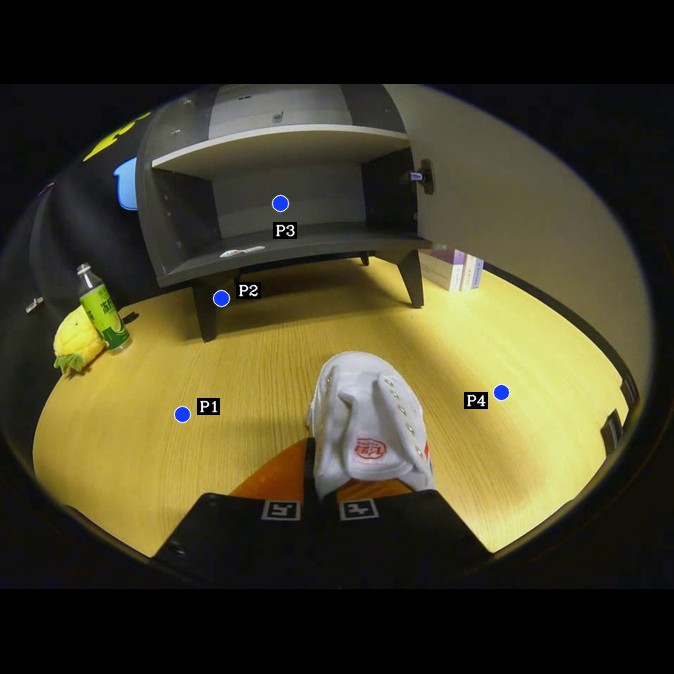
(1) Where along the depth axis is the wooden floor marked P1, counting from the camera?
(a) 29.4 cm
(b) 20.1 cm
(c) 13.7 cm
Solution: (b)
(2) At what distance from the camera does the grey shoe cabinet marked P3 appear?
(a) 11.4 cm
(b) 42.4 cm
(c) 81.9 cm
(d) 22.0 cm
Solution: (b)
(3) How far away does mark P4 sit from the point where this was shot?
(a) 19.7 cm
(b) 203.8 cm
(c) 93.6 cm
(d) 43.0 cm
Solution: (a)
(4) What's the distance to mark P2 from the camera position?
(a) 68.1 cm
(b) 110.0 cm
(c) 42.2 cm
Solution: (c)
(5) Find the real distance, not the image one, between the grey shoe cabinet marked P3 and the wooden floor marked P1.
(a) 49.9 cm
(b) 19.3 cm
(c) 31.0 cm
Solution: (a)
